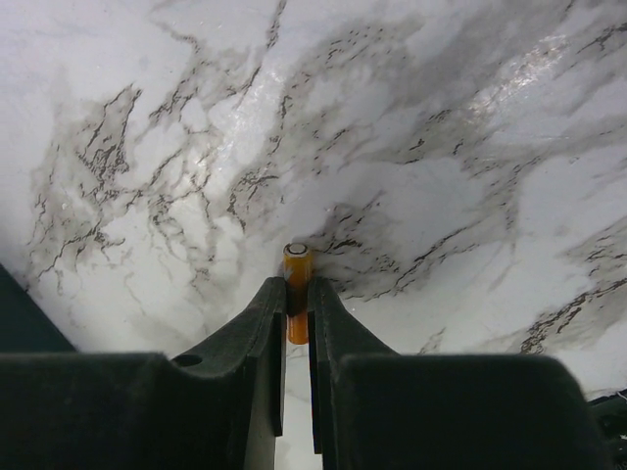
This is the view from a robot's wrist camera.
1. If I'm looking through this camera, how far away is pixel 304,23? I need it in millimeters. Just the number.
110
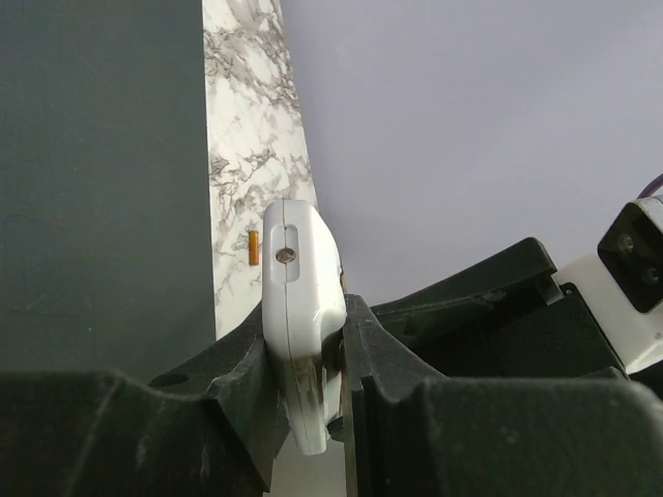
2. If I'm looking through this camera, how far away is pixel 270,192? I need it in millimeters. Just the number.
577
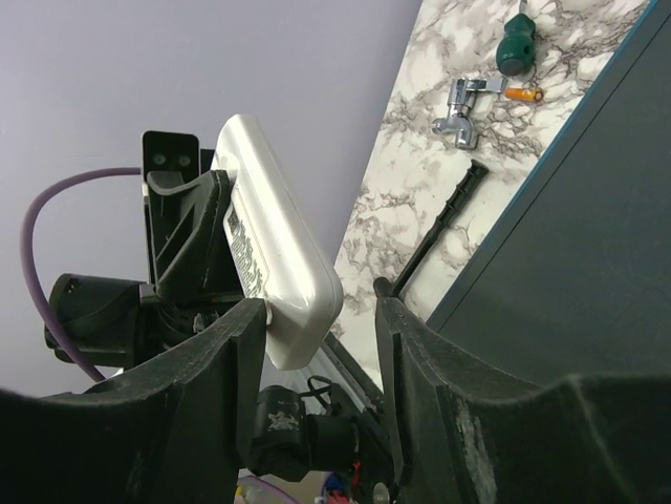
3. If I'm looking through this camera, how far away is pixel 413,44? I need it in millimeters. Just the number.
653
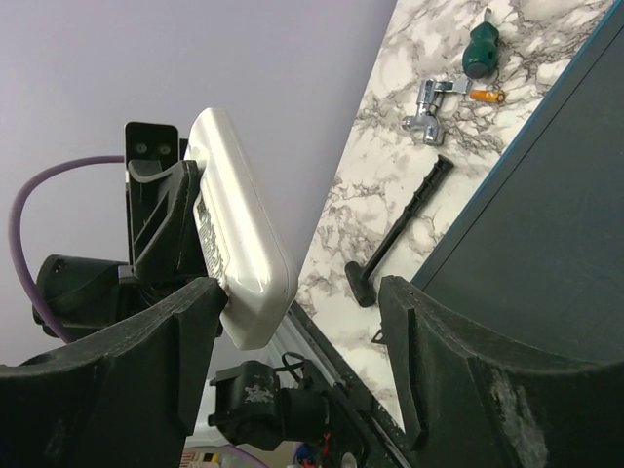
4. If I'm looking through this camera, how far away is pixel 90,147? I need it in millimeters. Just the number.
594
